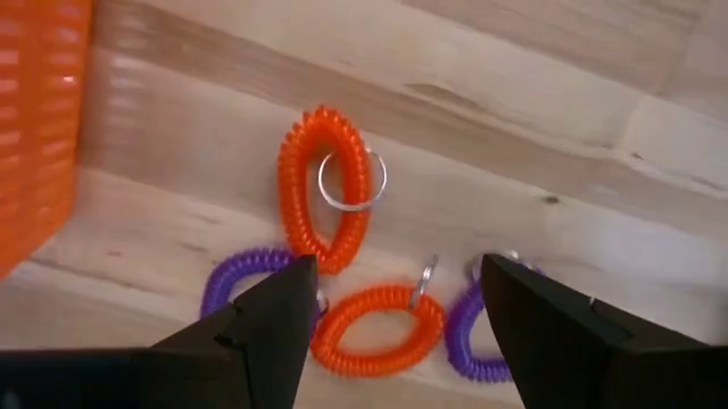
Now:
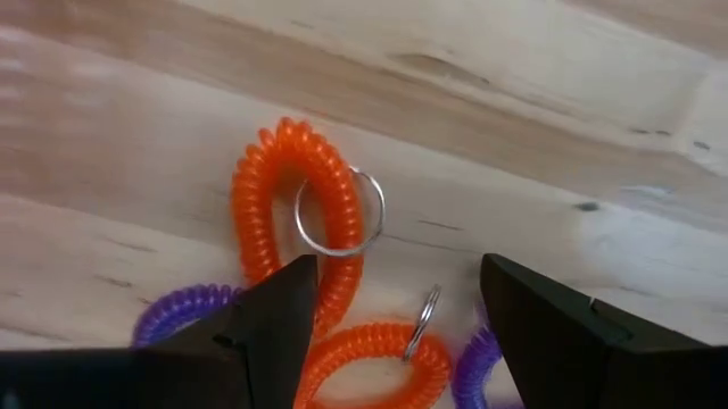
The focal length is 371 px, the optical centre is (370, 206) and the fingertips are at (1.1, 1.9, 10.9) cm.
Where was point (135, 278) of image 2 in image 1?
[209, 244]
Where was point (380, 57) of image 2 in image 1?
[398, 85]
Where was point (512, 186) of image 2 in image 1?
[494, 182]
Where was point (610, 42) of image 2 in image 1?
[567, 79]
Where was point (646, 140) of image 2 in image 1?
[595, 151]
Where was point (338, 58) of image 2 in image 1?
[368, 85]
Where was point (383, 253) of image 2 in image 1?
[392, 229]
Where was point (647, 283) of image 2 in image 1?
[601, 261]
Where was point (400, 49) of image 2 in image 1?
[413, 80]
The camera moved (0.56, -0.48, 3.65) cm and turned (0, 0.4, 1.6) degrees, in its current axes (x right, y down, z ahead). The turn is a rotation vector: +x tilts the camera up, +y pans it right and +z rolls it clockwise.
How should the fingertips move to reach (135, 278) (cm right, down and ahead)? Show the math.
Same point in image 1: (209, 244)
Lens distortion: small
With the camera's turn undone = (209, 244) rotated by (0, -0.4, -1.6) degrees = (207, 249)
Parallax in x = 207 - 135 = 72 px
Pixels from centre = 207 - 370 = -163 px
Depth = (focal length * move right - pixels from centre * move ahead) / parallax = (371 * 0.56 - (-163) * 3.65) / 72 = (207.76 - (-594.95)) / 72 = 802.71 / 72 = 11.1 cm
Right of the camera = (x - centre x) * depth / focal length = (135 - 370) * 11.1 / 371 = -7.0 cm
Down from the camera = (y - centre y) * depth / focal length = (278 - 206) * 11.1 / 371 = 2.2 cm
Offset = (right, down, depth) - fingertips = (-7.0, 2.2, 11.1) - (1.1, 1.9, 10.9) = (-8.1, 0.3, 0.2) cm
Would closing now pinch that exact spot? no
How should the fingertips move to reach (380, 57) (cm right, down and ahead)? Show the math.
Same point in image 1: (398, 85)
Lens distortion: small
With the camera's turn undone = (398, 85) rotated by (0, -0.4, -1.6) degrees = (392, 84)
Parallax in y = 84 - 57 = 27 px
Pixels from centre = 84 - 206 = -122 px
Depth = (focal length * move down - pixels from centre * move ahead) / parallax = (371 * (-0.48) - (-122) * 3.65) / 27 = (-178.08 - (-445.3)) / 27 = 267.22 / 27 = 9.9 cm
Right of the camera = (x - centre x) * depth / focal length = (380 - 370) * 9.9 / 371 = 0.3 cm
Down from the camera = (y - centre y) * depth / focal length = (57 - 206) * 9.9 / 371 = -4.0 cm
Offset = (right, down, depth) - fingertips = (0.3, -4.0, 9.9) - (1.1, 1.9, 10.9) = (-0.8, -5.9, -1.0) cm
Would closing now pinch that exact spot? no
